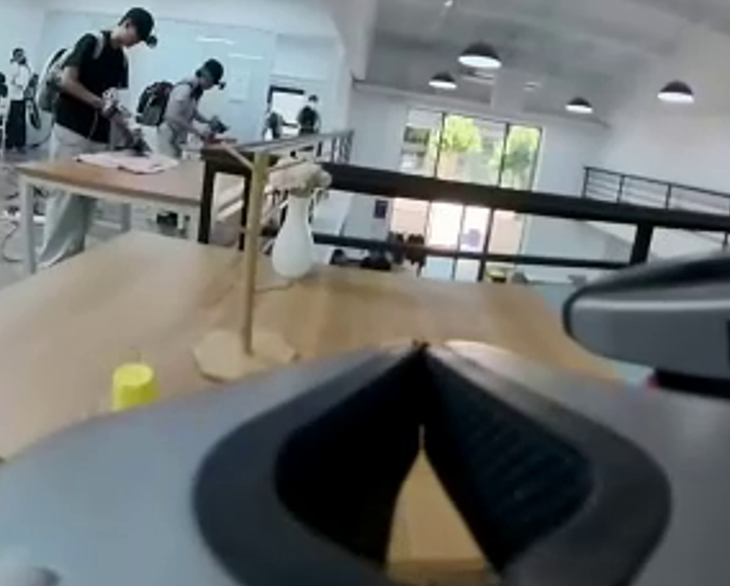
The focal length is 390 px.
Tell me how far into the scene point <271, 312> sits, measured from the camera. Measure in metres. 0.824
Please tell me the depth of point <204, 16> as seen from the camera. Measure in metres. 4.468
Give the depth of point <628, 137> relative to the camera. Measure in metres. 5.526
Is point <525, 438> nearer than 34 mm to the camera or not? No.
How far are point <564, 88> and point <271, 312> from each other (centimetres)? 678.7
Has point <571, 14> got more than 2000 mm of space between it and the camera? Yes.
